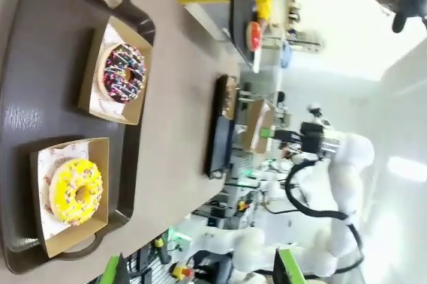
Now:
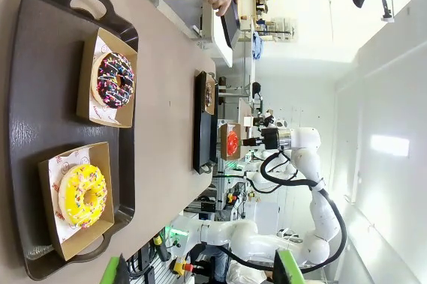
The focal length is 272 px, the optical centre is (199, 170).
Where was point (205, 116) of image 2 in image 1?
[223, 120]
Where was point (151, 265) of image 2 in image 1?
[149, 267]
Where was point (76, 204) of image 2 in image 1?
[66, 201]
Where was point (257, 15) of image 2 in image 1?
[289, 24]
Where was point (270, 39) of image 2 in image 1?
[300, 49]
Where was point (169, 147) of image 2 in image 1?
[180, 149]
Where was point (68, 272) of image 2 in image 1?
[52, 269]
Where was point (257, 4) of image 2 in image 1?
[290, 13]
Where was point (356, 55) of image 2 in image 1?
[385, 73]
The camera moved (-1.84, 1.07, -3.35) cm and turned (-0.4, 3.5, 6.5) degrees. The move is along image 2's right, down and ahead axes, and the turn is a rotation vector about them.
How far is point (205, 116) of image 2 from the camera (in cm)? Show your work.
Match in image 1: (223, 120)
Lens distortion: small
Without the rotation = (223, 120) rotated by (0.4, -3.5, -6.5) degrees = (200, 117)
Parallax in x = 200 - 205 = -5 px, too small to triangulate
Depth: about 110.5 cm
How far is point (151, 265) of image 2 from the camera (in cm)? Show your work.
Match in image 1: (149, 267)
Lens distortion: too large to triangulate
Depth: about 103.1 cm
